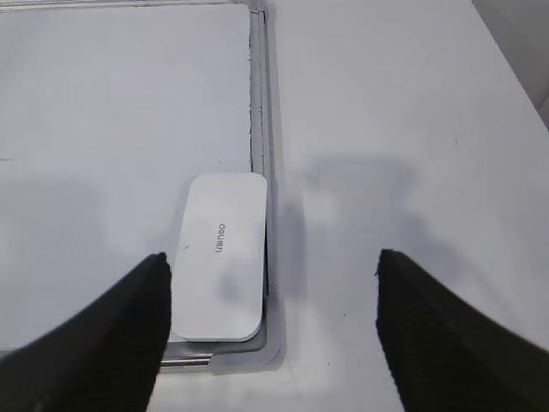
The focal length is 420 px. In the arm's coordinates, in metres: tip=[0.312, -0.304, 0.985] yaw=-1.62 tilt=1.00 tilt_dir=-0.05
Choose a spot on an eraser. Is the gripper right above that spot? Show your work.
Eraser: at (220, 269)
Where the gripper would land: (267, 382)
Offset right in the picture ≈ -0.031 m
Offset up in the picture ≈ 0.063 m
Picture right, in the arm's axes = (cos(yaw), sin(yaw)) = (cos(-1.62), sin(-1.62)) = (-0.049, -0.999)
Picture up, in the arm's axes = (-sin(yaw), cos(yaw)) = (0.999, -0.049)
Move = offset right × picture right + offset up × picture up = -0.031 × (-0.049, -0.999) + 0.063 × (0.999, -0.049) = (0.064, 0.028) m
Goal = tip + move = (0.312, -0.304) + (0.064, 0.028) = (0.376, -0.276) m
Length of the move = √(0.064² + 0.028²) = 0.070 m
Lined up (within 0.02 m)? 0.070 ≥ 0.02, so no
